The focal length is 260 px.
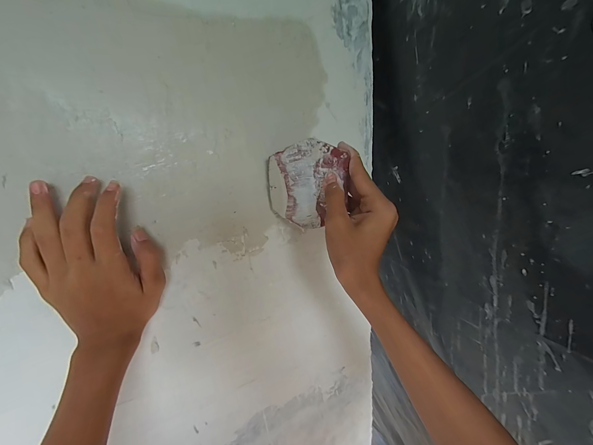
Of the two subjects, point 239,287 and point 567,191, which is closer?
point 567,191

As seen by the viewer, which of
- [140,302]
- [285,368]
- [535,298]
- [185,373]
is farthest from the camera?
[285,368]

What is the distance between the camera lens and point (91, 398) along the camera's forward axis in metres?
0.201

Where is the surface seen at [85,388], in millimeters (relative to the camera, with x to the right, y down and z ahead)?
(-169, 132, 206)

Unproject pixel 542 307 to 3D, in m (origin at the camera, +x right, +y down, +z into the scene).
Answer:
(0.261, 0.090, 0.274)

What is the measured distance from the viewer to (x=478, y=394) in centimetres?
40.1

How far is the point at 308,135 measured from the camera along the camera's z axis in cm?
33.1

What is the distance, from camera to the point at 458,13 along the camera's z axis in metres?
0.263

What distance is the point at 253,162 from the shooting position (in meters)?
0.305

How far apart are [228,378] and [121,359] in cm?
15.9

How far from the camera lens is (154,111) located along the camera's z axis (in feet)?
0.829

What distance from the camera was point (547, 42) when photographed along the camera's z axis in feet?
0.695

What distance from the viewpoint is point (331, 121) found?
0.344 metres

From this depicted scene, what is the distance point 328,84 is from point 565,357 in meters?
0.404

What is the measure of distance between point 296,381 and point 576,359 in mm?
336

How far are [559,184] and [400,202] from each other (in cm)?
19.9

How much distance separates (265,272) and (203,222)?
0.104m

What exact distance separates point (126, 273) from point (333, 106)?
0.993ft

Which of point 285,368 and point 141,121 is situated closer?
point 141,121

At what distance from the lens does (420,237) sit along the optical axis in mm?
403

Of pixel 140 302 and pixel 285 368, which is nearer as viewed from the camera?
pixel 140 302

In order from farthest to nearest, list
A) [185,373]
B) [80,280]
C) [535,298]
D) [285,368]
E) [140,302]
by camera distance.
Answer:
[285,368], [185,373], [535,298], [140,302], [80,280]

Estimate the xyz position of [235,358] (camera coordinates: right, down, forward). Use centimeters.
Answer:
(-8.2, 18.4, 34.9)
